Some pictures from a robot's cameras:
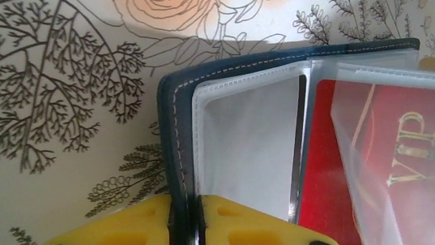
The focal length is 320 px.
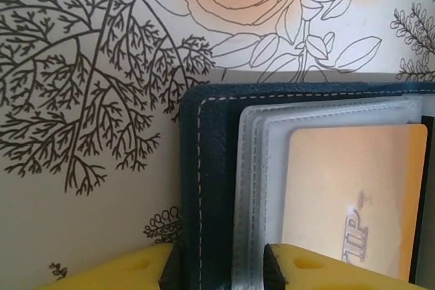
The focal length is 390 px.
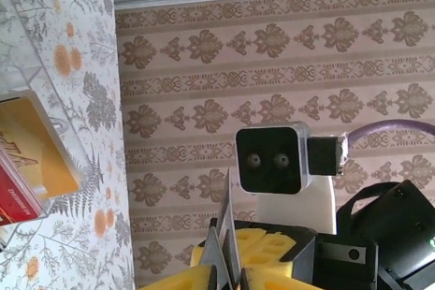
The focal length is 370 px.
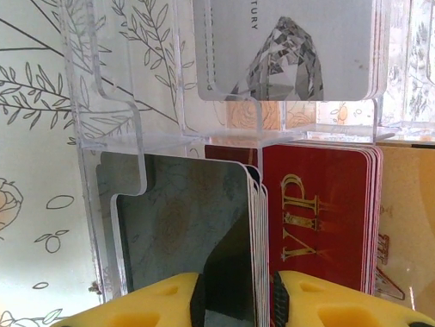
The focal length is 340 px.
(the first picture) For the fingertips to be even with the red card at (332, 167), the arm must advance 34 mm.
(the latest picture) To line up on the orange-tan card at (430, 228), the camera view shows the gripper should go up.
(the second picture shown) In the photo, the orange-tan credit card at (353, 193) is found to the right of the gripper.
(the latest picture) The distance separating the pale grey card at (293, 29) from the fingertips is 70 mm.
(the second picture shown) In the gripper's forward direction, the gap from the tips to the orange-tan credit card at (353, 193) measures 16 mm.
